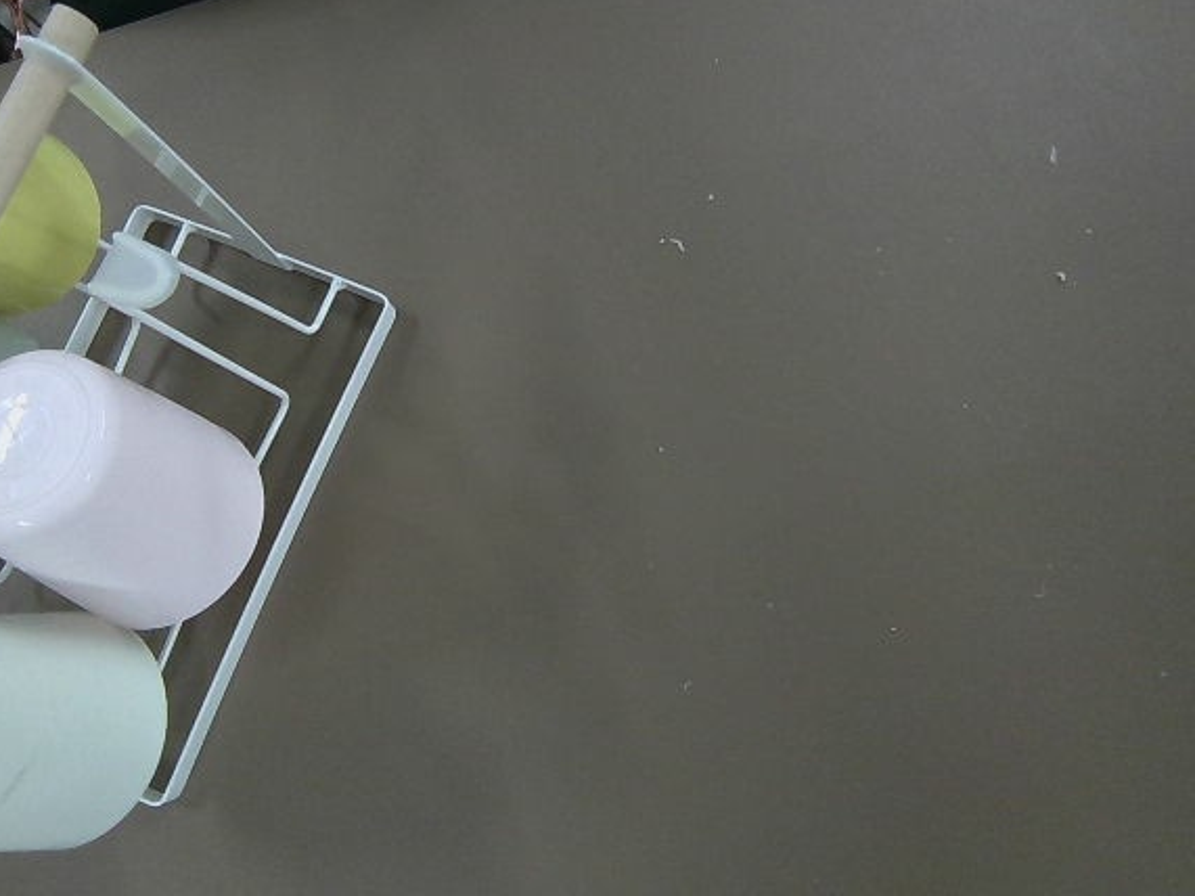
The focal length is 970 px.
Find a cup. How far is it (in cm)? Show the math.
Pixel: (99, 486)
Edges: (43, 582), (150, 390)
Size in the image = √((150 - 43)² + (582 - 390)²) = 220 px
True size ≈ 6.3 cm
Depth = focal length × true size / size in the image = 970 × 6.3 / 220 = 27.8 cm
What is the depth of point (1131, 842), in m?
0.36
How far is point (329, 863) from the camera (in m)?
0.39
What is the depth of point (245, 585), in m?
0.41
